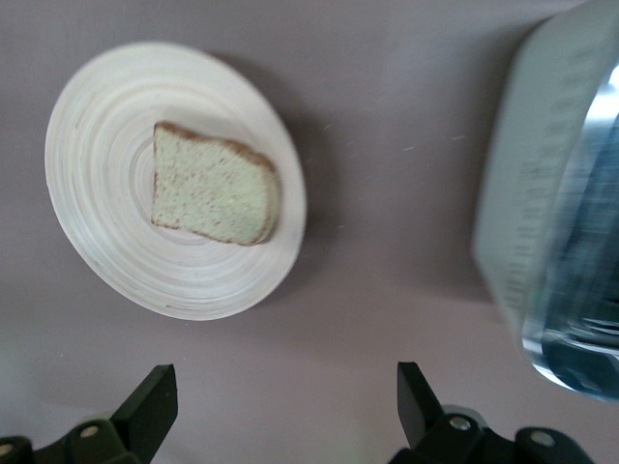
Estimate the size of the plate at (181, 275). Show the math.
Actual span ≈ 30.3 cm
Edge pixels: (84, 67), (267, 295)
Span in pixels = √((267 − 84)² + (295 − 67)²) = 292 px
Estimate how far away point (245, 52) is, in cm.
37.6
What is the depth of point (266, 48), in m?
0.371
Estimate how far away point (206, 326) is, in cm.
50.7
